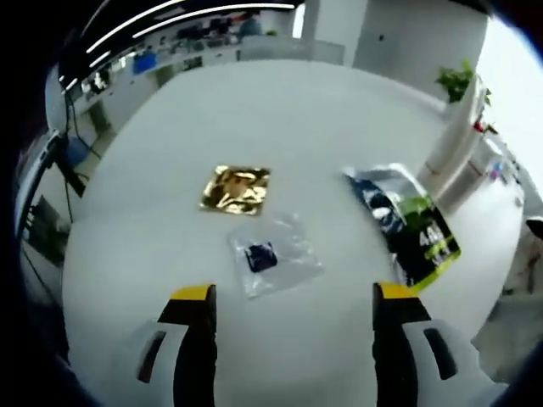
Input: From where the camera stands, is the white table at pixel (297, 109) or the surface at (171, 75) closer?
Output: the white table at pixel (297, 109)
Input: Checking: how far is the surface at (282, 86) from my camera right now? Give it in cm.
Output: 38.5 cm
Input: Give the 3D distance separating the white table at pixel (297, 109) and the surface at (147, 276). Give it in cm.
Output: 33.7 cm
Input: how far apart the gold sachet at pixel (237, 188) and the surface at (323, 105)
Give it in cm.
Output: 27.0 cm
